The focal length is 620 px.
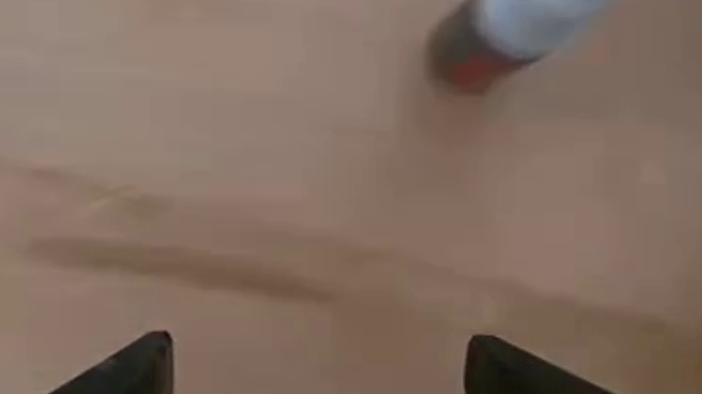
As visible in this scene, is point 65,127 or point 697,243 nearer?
point 65,127

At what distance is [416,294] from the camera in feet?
0.47

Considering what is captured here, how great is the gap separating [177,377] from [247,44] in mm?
75

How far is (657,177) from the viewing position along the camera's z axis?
162mm

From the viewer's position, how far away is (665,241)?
0.16 m

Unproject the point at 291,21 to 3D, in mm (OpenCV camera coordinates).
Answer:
(-14, -39, 141)

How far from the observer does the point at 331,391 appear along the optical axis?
133mm

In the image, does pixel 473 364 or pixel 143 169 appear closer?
pixel 473 364

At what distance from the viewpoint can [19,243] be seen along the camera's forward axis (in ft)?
0.39

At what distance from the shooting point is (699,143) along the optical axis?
0.17 metres

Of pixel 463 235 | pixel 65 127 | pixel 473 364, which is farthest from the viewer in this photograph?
pixel 463 235

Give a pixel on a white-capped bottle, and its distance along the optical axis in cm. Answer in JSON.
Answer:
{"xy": [528, 6], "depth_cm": 11.3}

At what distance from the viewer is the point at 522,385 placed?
8.6cm

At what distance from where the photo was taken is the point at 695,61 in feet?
0.55

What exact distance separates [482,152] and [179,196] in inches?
2.81

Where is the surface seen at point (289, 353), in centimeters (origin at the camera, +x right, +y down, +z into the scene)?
(-1.4, 3.4, 13.1)

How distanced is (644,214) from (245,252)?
0.322 feet

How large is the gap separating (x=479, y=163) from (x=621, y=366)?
0.194 feet
